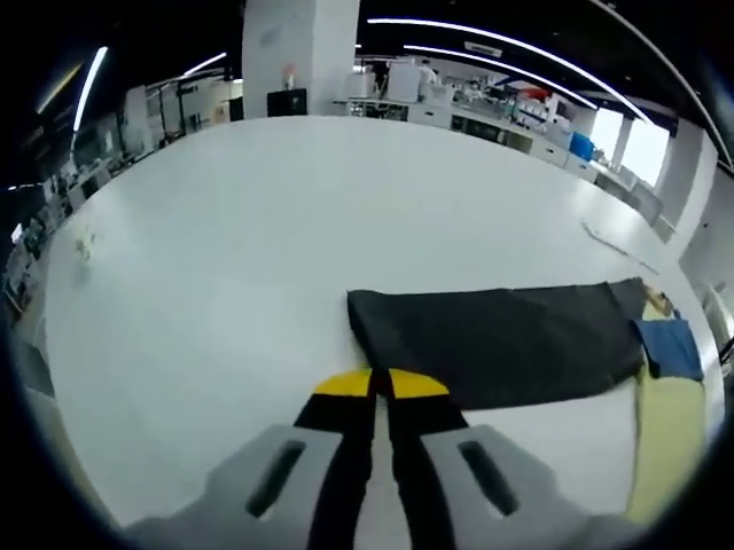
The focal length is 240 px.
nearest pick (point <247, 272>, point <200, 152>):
point <247, 272>
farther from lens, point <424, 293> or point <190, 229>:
point <190, 229>
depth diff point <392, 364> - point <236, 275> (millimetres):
-51
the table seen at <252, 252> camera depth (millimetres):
218
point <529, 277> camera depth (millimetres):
218
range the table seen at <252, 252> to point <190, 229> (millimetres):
126
